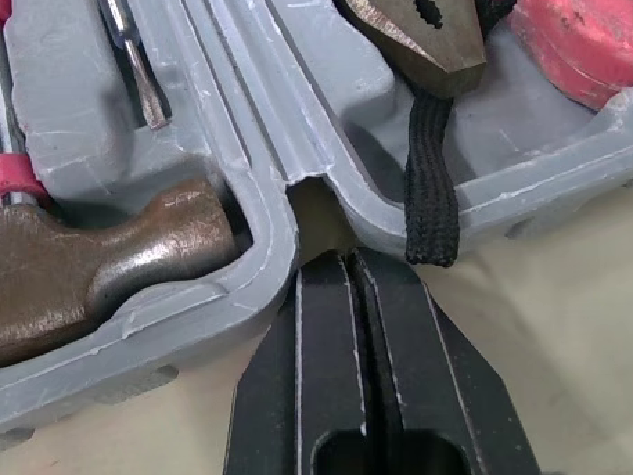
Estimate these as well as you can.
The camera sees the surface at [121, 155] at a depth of 10.3 cm.
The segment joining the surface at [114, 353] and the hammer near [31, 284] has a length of 2.1 cm.
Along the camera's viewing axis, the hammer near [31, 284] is 8.8 cm out.
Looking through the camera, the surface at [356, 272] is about 9.3 cm away.
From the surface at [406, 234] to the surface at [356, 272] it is 1.2 cm.
